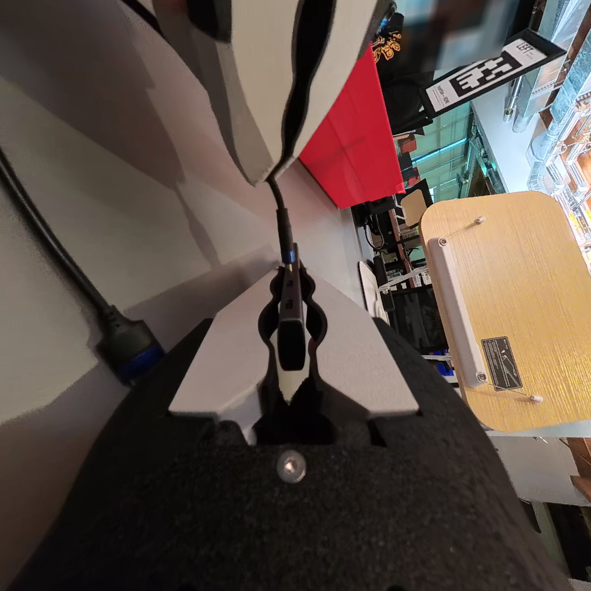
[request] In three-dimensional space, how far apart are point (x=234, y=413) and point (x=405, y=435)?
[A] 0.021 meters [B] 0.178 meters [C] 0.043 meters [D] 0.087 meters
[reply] [C] 0.043 meters
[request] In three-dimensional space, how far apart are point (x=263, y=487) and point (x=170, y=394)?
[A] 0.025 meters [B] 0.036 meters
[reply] [B] 0.036 meters
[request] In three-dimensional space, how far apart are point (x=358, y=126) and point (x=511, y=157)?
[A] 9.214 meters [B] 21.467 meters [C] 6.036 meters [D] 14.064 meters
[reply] [C] 6.036 meters
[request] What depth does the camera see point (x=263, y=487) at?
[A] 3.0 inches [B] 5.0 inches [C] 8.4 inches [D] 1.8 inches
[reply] [D] 1.8 inches
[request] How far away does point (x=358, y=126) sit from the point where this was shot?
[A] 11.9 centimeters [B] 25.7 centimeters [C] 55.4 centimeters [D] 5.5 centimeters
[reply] [B] 25.7 centimeters
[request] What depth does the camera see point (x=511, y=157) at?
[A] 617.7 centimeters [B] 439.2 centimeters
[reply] [B] 439.2 centimeters
